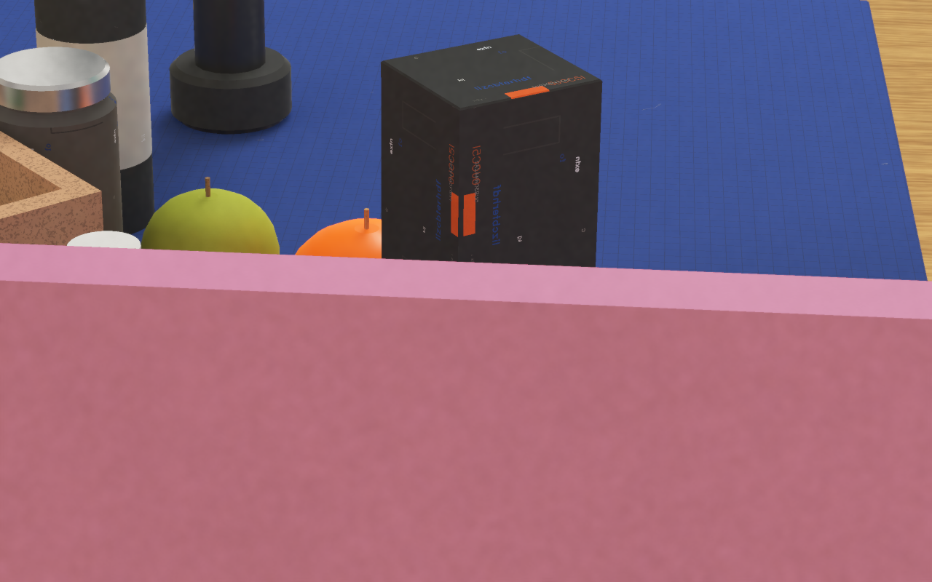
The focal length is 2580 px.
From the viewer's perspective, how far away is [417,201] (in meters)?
1.13

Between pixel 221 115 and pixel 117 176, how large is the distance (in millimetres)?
280

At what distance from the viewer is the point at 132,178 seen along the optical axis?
56.23 inches

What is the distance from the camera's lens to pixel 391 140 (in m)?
1.14

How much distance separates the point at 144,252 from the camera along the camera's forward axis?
59.4 centimetres

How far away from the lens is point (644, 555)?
0.60 meters

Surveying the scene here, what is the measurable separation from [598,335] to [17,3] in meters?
1.28

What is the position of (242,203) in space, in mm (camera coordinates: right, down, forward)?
(-115, -45, 1323)

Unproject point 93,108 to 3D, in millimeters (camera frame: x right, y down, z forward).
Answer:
(-183, -89, 1267)

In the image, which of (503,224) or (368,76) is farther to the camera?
(368,76)

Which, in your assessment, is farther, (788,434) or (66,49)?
(66,49)

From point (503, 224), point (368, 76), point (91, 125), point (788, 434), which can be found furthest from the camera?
point (368, 76)

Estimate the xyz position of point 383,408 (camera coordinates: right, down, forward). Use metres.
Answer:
(-0.019, 0.027, 0.586)

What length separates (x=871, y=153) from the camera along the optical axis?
61.50 inches

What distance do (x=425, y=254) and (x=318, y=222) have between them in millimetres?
331

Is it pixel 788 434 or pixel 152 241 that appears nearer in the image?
pixel 788 434

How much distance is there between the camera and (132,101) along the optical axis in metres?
1.41

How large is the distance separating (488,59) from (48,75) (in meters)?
0.25

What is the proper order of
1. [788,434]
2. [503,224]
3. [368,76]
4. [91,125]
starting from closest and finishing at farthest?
1. [788,434]
2. [503,224]
3. [91,125]
4. [368,76]

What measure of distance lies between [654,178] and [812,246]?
12.5cm

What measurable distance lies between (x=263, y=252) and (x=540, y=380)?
74.7 centimetres

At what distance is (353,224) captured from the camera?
126.5 centimetres

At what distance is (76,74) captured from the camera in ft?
4.15
